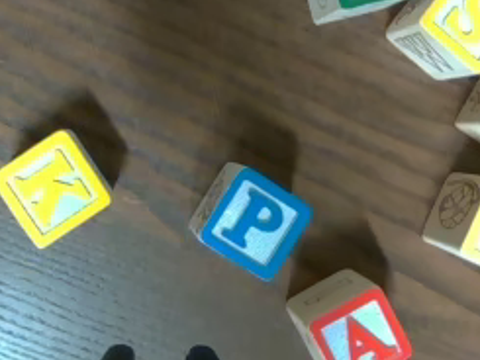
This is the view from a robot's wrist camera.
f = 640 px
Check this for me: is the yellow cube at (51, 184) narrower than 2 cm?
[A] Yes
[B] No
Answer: B
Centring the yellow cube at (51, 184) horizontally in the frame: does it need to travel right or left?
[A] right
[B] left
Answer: A
